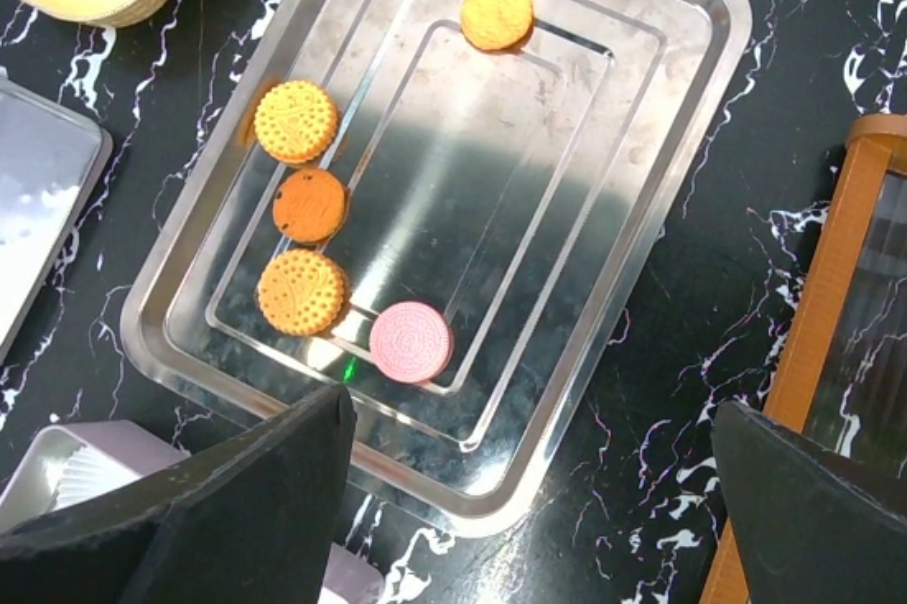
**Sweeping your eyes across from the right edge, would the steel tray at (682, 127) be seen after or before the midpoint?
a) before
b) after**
a

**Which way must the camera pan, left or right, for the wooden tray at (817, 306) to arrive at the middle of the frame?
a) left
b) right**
b

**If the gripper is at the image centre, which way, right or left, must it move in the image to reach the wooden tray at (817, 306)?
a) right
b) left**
a

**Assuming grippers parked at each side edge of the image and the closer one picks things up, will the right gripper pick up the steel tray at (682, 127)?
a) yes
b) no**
a

